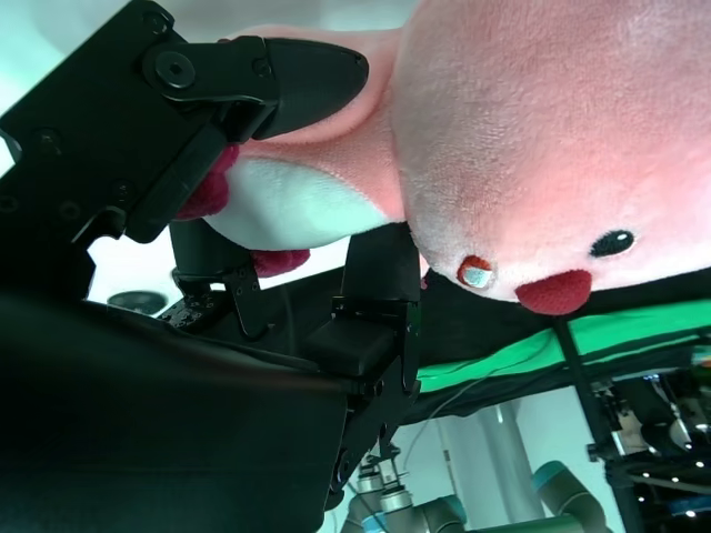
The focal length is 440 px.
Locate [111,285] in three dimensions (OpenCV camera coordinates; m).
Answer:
(-0.236, 0.016, 0.416)

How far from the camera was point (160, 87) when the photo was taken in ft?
0.241

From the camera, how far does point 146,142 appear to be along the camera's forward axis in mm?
72

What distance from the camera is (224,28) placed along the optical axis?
0.211 meters

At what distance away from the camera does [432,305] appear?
0.852 metres

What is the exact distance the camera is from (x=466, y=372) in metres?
0.838

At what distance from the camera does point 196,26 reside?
20.6 cm

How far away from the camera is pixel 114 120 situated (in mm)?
70

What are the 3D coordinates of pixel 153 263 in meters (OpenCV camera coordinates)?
(-0.186, -0.005, 0.397)

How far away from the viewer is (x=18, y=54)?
0.201 m

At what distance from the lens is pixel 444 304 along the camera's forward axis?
2.780 feet

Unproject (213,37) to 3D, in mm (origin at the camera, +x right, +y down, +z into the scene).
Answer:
(-71, -114, 214)
